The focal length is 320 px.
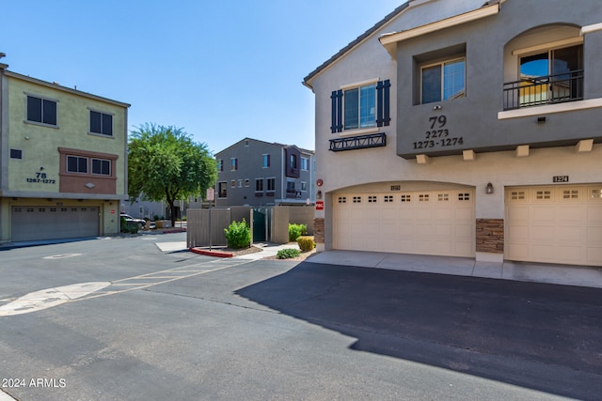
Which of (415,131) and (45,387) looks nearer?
(45,387)

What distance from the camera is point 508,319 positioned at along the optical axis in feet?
18.8

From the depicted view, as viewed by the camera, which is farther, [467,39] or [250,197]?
[250,197]

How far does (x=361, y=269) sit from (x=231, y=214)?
28.0 ft

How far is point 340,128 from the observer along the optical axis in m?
13.3

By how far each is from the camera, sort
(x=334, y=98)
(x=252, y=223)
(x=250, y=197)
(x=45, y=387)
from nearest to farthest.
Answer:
(x=45, y=387) → (x=334, y=98) → (x=252, y=223) → (x=250, y=197)

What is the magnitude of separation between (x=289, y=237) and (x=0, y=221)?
59.6 feet

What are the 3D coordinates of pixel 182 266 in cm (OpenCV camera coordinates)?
(-421, 235, 1145)

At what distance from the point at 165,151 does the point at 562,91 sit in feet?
95.0

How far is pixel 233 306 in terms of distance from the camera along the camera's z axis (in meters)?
6.68

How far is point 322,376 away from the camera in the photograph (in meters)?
3.86

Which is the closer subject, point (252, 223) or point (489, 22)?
point (489, 22)

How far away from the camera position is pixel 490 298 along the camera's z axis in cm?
702

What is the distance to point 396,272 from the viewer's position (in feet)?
31.8

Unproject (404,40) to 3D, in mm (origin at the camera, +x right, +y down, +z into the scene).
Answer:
(3562, -5481, 11008)

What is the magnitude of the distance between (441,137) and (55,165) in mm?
24163

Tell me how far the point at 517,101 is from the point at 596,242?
4.83m

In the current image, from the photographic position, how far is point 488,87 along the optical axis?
954 centimetres

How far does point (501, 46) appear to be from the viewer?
9.45 metres

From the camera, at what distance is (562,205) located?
9.98 m

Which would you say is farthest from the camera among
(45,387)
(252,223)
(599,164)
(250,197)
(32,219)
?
(250,197)

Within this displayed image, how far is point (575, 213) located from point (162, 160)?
29087 mm

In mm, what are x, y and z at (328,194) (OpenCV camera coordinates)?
(1200, -244, 13891)
